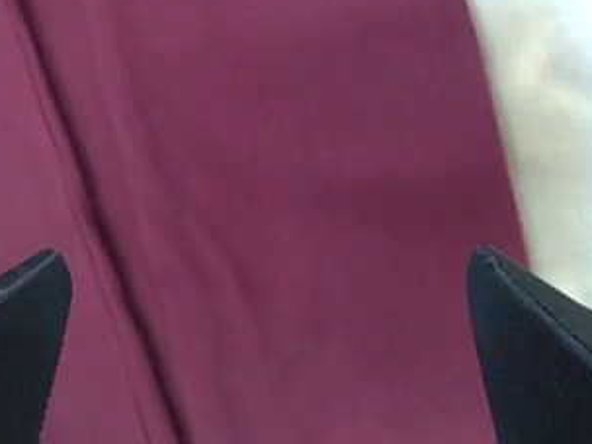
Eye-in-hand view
Estimate depth: the t-shirt @ 231,45. Answer in m. Leave out the unit. -> 0.233
the point at 428,108 or the point at 67,292 nearer to camera -> point at 67,292
What's the z-distance of the point at 59,403 from the camera in m? Leave out the unit. -> 0.296
